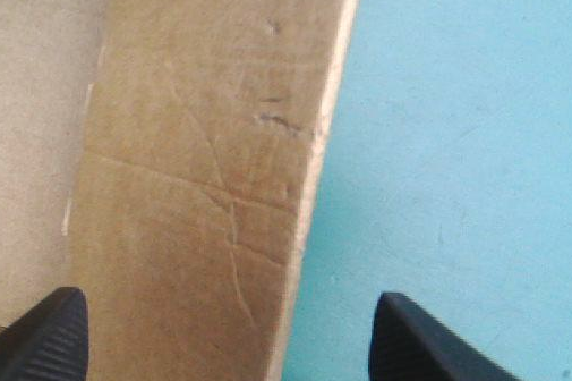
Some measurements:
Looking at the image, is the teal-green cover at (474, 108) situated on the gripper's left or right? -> right
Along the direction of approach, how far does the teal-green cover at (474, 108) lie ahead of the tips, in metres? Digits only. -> 0.117
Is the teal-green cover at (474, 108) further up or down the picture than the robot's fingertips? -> up
